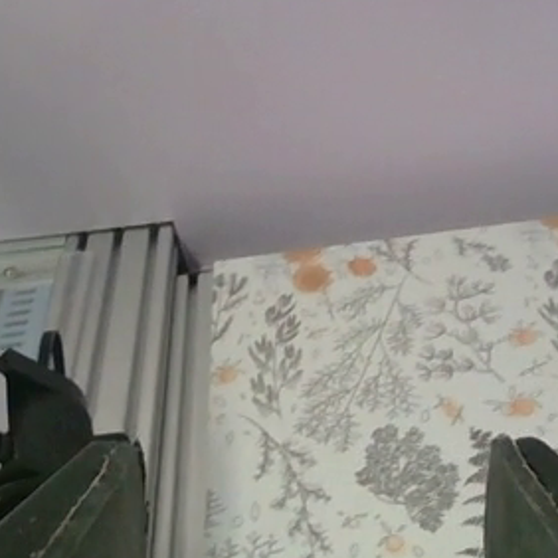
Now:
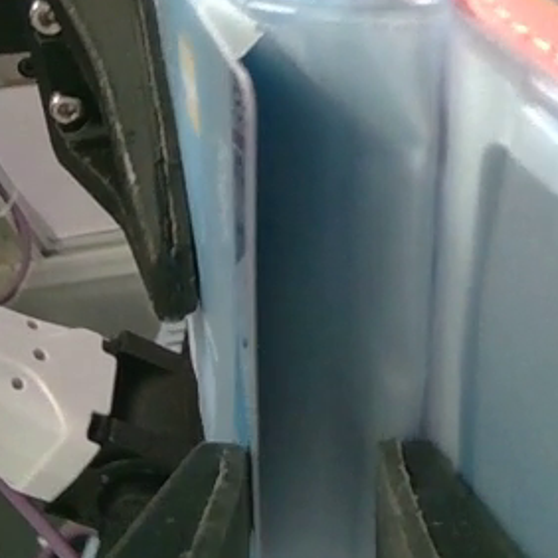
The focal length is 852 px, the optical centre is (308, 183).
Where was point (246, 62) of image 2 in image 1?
moved
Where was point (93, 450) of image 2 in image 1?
out of view
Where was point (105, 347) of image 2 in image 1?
out of view
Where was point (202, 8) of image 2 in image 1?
moved
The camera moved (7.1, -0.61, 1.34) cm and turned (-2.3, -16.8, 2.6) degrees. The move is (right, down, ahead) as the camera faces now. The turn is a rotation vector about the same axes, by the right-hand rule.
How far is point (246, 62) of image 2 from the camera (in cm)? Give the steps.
In image 1: it moved, so can't triangulate
Depth ~ 9.0 cm
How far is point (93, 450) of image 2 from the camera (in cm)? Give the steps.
In image 1: out of view, so can't triangulate
Depth ~ 36.1 cm
